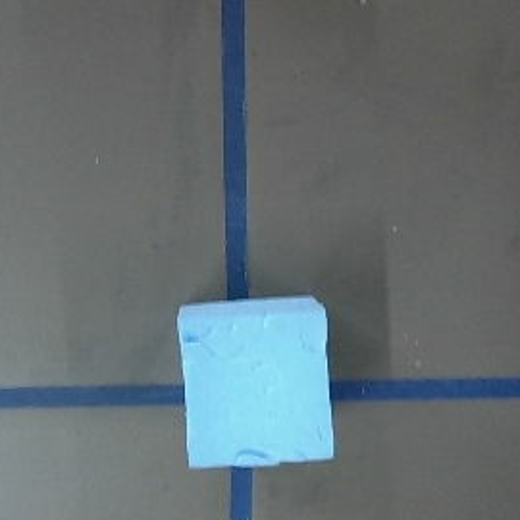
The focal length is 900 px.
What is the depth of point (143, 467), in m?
0.424
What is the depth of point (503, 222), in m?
0.400
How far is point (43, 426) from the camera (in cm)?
42.0
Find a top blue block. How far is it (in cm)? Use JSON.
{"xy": [253, 351], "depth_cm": 35.2}
